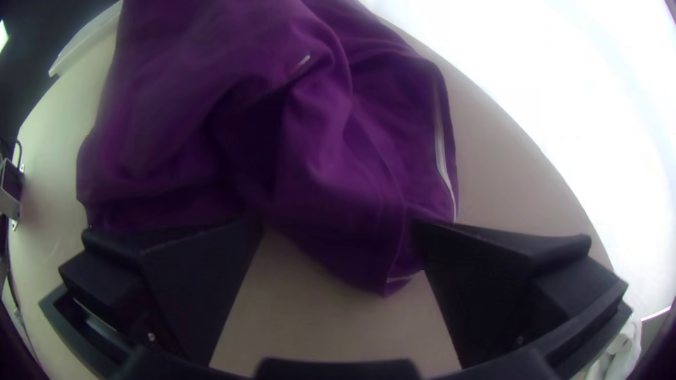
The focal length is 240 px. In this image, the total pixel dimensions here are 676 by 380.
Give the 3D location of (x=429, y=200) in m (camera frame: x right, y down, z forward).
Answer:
(0.056, 0.024, 0.142)

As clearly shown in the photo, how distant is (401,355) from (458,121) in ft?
0.70

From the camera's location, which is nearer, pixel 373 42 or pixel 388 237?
pixel 388 237

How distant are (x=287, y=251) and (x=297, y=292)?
2.8 centimetres

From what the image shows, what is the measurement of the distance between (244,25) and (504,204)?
0.24 meters

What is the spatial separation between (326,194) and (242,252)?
0.04 metres

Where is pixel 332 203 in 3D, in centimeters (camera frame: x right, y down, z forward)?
(-0.3, 1.8, 10.0)

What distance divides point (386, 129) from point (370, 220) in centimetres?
7.9

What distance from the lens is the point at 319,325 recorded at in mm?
127

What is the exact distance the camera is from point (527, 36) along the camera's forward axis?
0.31m

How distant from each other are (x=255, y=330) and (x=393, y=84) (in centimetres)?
19.9

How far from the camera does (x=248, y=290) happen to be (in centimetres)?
13.3

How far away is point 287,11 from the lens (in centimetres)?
9.7

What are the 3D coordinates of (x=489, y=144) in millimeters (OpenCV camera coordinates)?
(154, -17, 212)

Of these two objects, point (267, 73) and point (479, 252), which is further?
point (267, 73)

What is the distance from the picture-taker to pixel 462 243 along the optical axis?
0.213 ft

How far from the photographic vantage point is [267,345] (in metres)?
0.12

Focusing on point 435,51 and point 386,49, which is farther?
point 435,51

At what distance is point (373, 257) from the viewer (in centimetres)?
11.1

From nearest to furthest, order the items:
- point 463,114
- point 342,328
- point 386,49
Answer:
point 342,328 < point 386,49 < point 463,114

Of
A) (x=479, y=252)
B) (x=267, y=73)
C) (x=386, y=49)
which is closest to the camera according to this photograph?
(x=479, y=252)

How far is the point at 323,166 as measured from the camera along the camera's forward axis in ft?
0.33

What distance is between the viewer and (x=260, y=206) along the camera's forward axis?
4.32 inches
